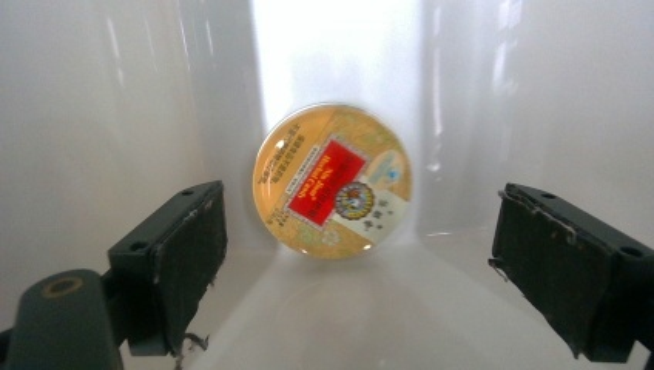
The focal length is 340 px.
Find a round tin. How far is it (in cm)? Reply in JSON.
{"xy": [332, 181], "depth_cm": 14.2}
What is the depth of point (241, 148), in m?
0.167
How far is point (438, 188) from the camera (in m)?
0.178
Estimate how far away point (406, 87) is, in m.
0.160
